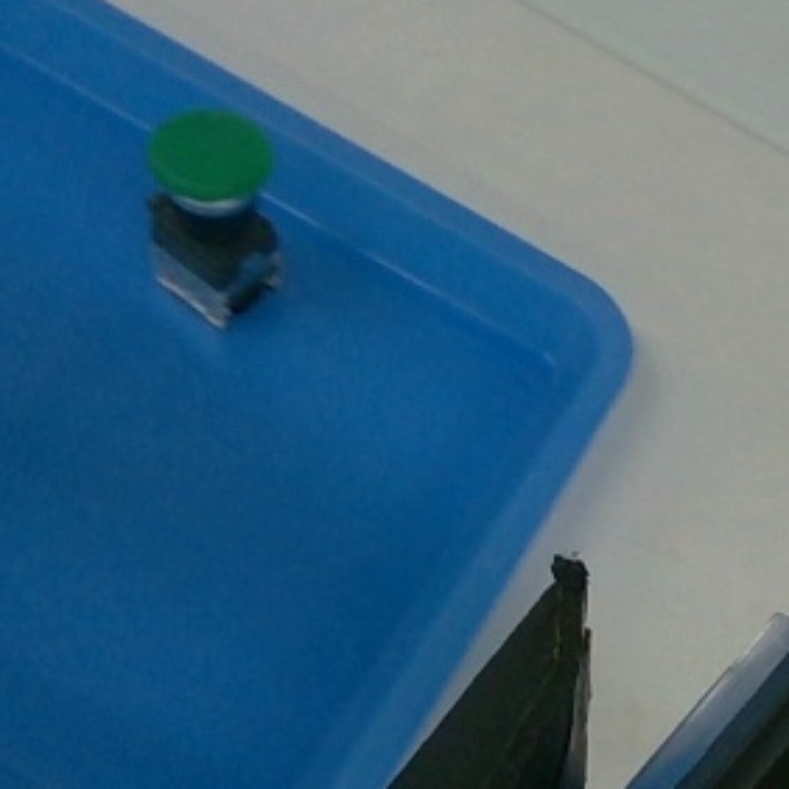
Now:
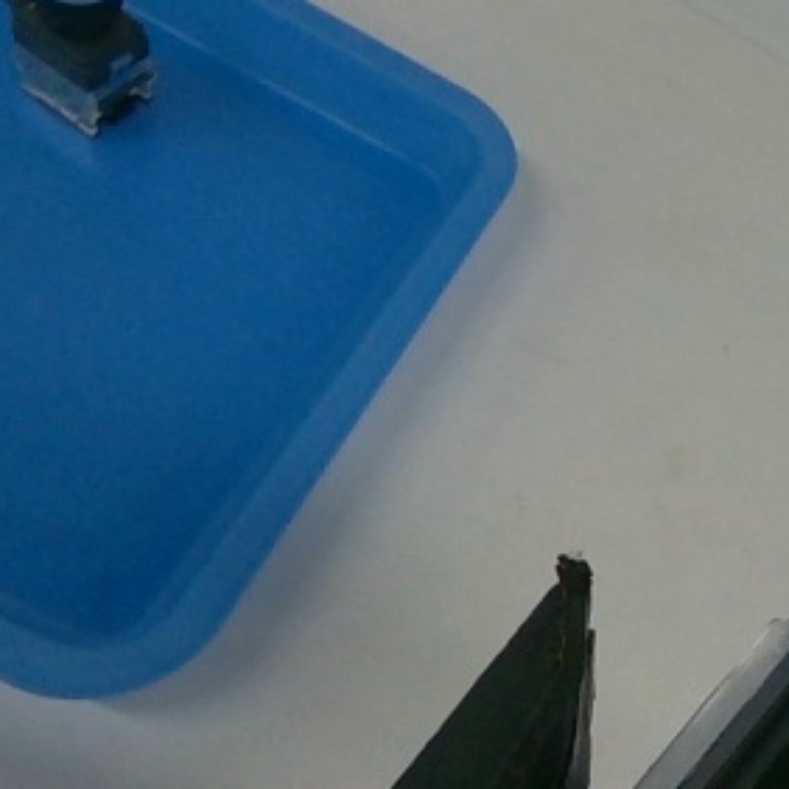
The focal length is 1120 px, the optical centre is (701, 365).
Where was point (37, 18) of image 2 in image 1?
[174, 222]
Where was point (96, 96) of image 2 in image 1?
[226, 294]
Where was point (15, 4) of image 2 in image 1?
[154, 207]
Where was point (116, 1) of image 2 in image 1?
[249, 210]
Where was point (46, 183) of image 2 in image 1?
[176, 378]
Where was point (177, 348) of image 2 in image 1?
[297, 551]
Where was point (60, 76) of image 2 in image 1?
[192, 275]
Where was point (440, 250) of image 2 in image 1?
[558, 449]
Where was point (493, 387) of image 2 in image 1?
[607, 584]
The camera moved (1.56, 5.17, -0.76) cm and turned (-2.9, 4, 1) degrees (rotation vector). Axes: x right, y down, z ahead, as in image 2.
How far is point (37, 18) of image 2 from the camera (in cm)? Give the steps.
In image 1: (174, 222)
Lens distortion: small
Without the rotation = (174, 222) rotated by (2.9, -4, -1) degrees = (67, 168)
Disparity in y = 168 - 18 = 150 px
Pixels from centre = 168 - 365 = -197 px
Depth = (focal length * move down - pixels from centre * move ahead) / disparity = (1120 * 5.17 - (-197) * (-0.76)) / 150 = (5790.4 - 149.72) / 150 = 5640.68 / 150 = 37.6 cm
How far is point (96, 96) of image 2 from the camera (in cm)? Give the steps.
In image 1: (226, 294)
Lens distortion: small
Without the rotation = (226, 294) rotated by (2.9, -4, -1) degrees = (127, 243)
Disparity in y = 243 - 96 = 147 px
Pixels from centre = 243 - 365 = -122 px
Depth = (focal length * move down - pixels from centre * move ahead) / disparity = (1120 * 5.17 - (-122) * (-0.76)) / 147 = (5790.4 - 92.72) / 147 = 5697.68 / 147 = 38.8 cm
